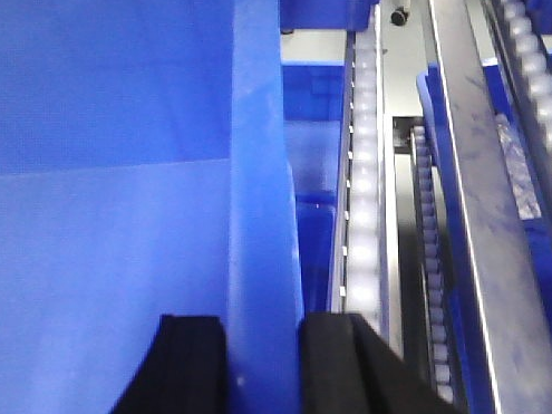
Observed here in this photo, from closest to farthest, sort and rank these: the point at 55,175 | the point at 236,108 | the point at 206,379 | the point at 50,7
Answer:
the point at 206,379 < the point at 236,108 < the point at 50,7 < the point at 55,175

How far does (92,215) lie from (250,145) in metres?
0.210

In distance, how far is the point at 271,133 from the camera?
15.6 centimetres

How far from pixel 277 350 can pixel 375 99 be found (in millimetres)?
471

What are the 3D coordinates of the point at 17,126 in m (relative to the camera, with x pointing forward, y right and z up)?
(0.298, -0.140, 0.044)

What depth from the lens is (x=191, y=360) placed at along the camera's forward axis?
0.093 m

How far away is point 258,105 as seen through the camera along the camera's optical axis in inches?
6.30

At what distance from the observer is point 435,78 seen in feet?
1.666

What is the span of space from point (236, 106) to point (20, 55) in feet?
0.514

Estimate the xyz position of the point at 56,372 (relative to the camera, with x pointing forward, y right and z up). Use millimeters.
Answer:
(279, -111, -84)

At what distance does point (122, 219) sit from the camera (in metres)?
0.328

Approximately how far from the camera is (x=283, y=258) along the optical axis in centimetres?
12.7

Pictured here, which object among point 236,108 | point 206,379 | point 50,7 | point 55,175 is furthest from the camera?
point 55,175

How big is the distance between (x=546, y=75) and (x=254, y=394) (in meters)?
0.501

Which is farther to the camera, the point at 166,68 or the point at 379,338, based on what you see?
the point at 166,68

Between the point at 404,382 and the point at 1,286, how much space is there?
27.5 cm

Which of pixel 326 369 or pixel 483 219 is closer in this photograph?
pixel 326 369

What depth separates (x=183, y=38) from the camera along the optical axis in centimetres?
27.2

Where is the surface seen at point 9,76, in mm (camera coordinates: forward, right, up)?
(274, -133, 65)

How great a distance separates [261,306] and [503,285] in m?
0.262

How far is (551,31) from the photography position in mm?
543

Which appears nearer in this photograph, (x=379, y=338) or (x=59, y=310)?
(x=379, y=338)

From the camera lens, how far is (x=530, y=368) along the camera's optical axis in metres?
0.296
